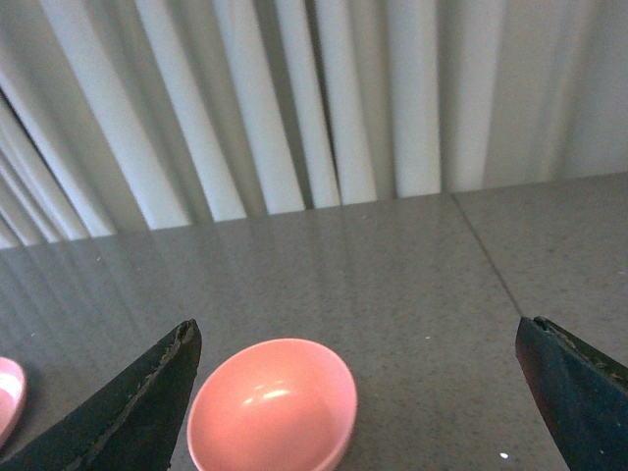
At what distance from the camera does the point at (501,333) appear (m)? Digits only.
0.390
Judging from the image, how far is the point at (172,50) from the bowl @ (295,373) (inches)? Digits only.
18.1
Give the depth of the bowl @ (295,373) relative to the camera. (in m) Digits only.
0.366
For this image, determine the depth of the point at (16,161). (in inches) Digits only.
24.6
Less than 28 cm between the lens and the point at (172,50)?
Nope
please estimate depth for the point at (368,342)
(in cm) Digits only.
40.8
